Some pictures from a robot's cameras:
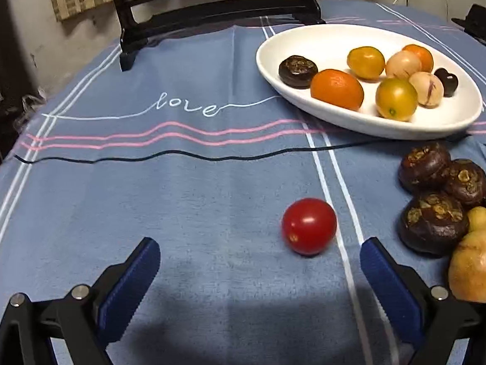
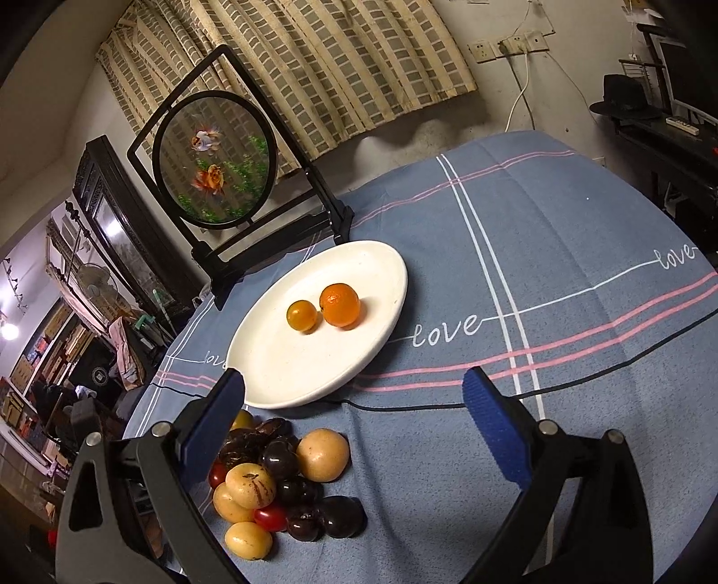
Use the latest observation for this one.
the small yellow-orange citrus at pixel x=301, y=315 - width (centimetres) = 4.0
